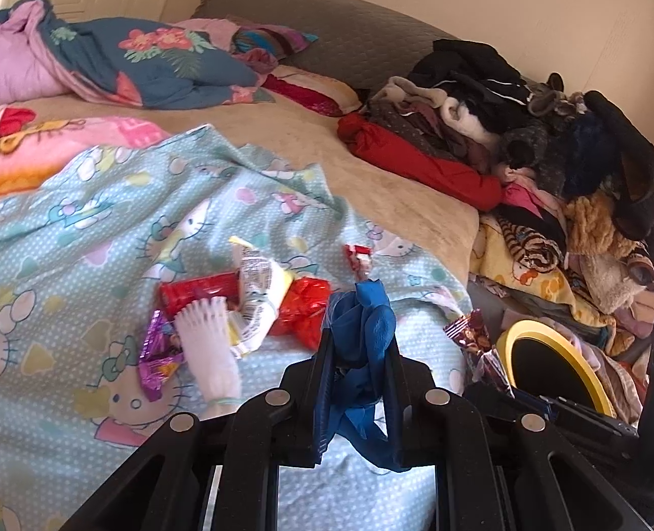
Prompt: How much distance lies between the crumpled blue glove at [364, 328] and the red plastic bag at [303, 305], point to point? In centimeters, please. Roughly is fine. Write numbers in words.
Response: eighteen centimetres

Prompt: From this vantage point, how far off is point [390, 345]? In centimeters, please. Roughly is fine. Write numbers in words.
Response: ten centimetres

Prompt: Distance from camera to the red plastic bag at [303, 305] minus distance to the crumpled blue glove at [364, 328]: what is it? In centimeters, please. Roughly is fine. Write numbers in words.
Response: seventeen centimetres

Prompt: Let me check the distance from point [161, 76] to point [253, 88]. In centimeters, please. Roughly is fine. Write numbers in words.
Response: thirty-eight centimetres

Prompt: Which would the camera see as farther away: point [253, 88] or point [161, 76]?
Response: point [253, 88]

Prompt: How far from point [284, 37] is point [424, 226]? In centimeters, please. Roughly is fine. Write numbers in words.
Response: one hundred thirty-three centimetres

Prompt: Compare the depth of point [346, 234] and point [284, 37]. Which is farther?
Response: point [284, 37]

